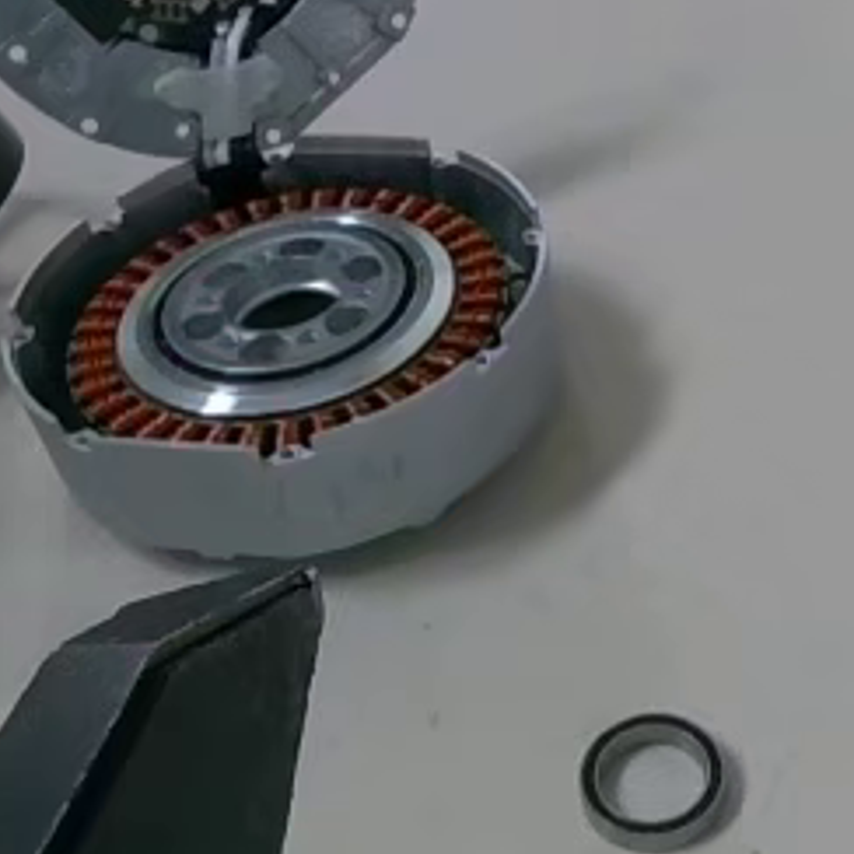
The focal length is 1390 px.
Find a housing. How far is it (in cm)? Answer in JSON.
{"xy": [351, 477], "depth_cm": 21.6}
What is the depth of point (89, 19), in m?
0.25
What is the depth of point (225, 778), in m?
0.08
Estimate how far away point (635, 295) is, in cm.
27.7
